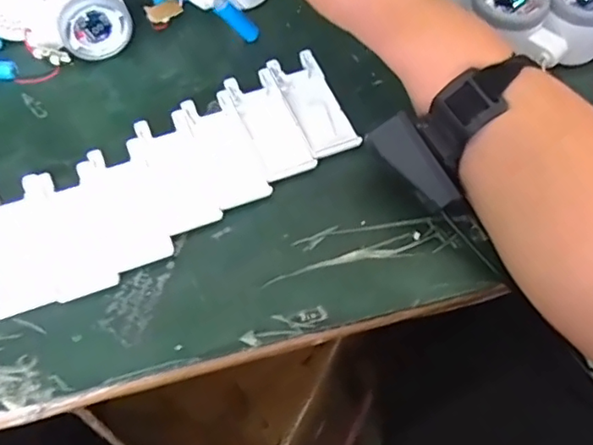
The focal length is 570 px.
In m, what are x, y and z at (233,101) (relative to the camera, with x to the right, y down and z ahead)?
(-0.051, -0.097, 0.453)

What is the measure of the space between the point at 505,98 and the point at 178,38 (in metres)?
0.298

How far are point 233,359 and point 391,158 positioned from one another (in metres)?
0.165

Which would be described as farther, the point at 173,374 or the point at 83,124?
the point at 83,124

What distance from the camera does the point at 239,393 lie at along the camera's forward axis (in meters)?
0.902

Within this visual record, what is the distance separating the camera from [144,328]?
1.194 ft

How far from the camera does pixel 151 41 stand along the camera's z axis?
505mm

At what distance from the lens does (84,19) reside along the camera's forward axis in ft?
1.491

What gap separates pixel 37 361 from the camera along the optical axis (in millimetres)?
354

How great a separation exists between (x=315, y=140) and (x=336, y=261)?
104mm

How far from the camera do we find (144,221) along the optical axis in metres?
0.400

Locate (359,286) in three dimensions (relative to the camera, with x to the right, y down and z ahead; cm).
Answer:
(4.2, 4.2, 37.6)

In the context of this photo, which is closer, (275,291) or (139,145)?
(275,291)

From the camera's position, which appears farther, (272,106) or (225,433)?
(225,433)

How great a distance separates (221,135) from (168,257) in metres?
0.107

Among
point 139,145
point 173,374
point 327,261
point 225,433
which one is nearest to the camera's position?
point 173,374

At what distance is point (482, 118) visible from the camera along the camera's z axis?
34.5 cm

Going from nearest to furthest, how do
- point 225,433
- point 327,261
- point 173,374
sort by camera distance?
point 173,374 → point 327,261 → point 225,433

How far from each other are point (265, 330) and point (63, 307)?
5.16 inches

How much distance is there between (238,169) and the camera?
42.1 centimetres

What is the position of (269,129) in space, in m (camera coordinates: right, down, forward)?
(-0.021, -0.072, 0.440)

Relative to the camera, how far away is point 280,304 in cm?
37.1
